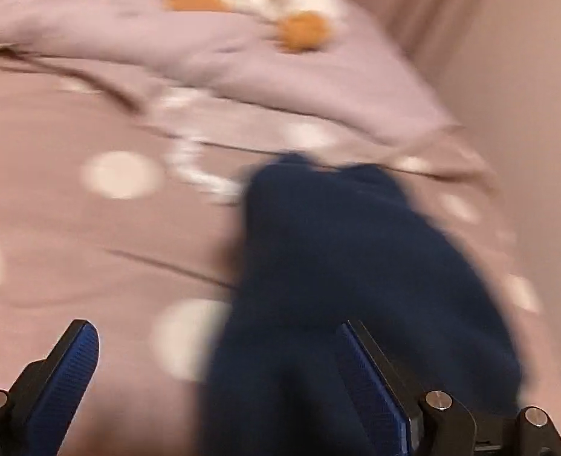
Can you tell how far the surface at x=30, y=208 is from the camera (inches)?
10.5 in
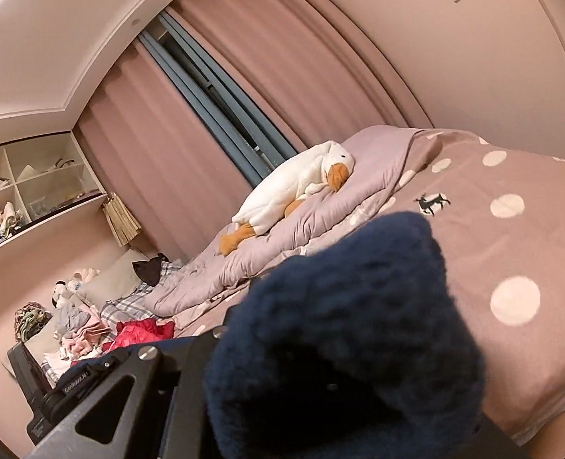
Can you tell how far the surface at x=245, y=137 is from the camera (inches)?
61.0 in
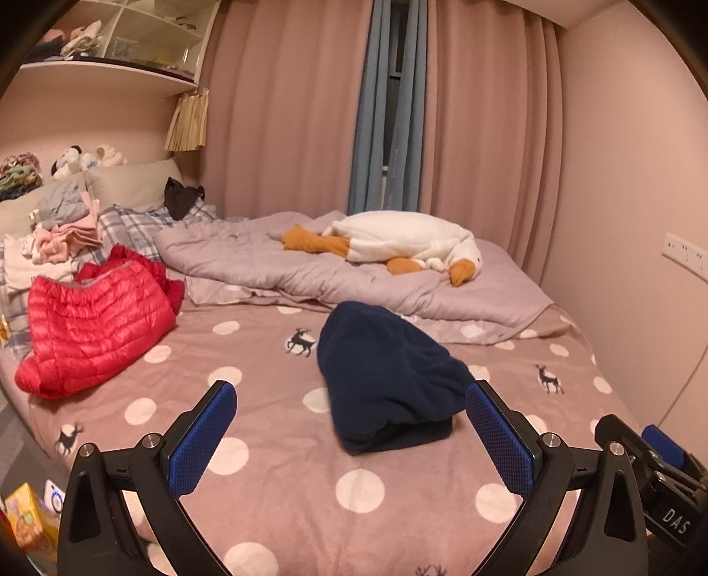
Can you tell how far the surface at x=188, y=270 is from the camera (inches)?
33.4 in
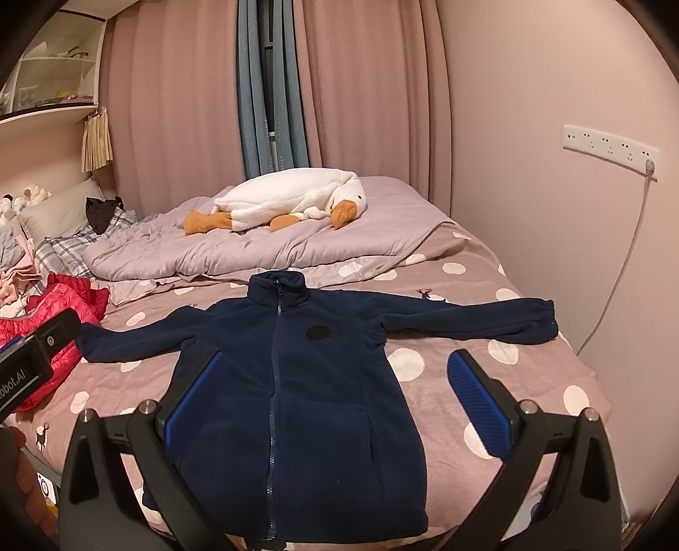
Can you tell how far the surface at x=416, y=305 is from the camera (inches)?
20.6 in
